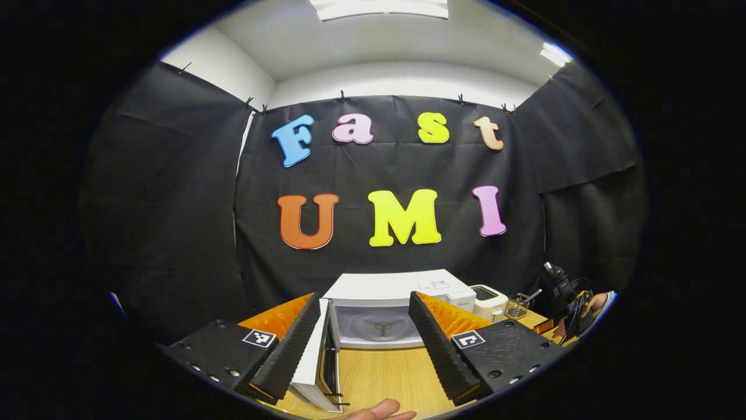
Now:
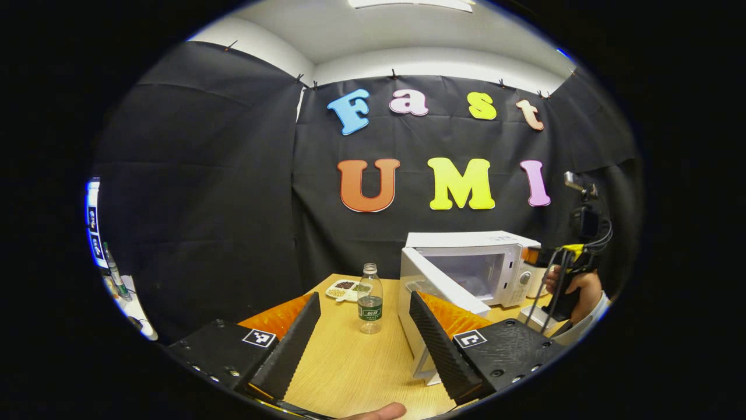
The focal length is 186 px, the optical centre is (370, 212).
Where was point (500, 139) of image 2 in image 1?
[451, 165]
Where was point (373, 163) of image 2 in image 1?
[311, 199]
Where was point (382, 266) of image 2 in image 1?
hidden
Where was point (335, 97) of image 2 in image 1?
[281, 124]
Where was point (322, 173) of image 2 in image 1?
[264, 208]
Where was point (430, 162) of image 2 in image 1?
[370, 196]
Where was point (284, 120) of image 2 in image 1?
[229, 150]
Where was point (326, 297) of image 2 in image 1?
hidden
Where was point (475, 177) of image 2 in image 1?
[419, 210]
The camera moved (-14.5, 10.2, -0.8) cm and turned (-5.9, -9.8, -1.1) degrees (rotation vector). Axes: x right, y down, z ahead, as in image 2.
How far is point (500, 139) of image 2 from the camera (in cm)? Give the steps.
Same point in image 1: (451, 165)
Lens distortion: too large to triangulate
Estimated depth ≈ 76.9 cm
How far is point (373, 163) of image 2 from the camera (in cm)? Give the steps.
Same point in image 1: (311, 199)
Lens distortion: too large to triangulate
Estimated depth ≈ 89.1 cm
